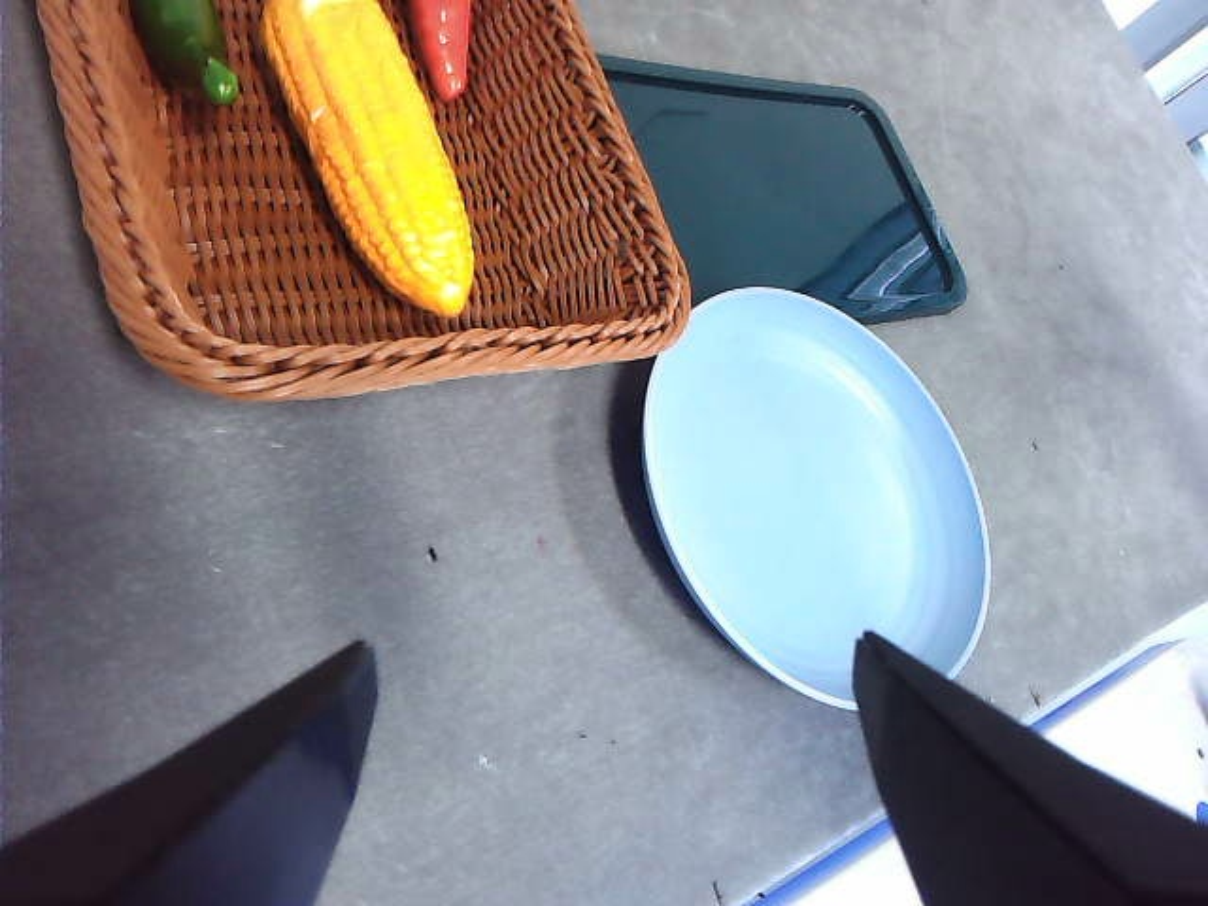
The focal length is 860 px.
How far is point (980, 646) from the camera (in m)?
0.438
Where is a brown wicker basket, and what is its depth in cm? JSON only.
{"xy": [153, 284], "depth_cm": 22.8}
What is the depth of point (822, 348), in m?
0.441
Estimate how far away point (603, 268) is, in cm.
34.4
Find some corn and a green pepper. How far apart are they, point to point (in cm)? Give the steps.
Corn: pixel (372, 142), depth ≈ 29.4 cm
Green pepper: pixel (185, 38), depth ≈ 29.6 cm
Offset in the image plane ≈ 7.4 cm
Depth offset = 29.6 − 29.4 = 0.2 cm
Total distance = √(offset in the image plane² + depth offset²) = √(7.4² + 0.2²) = 7.4 cm
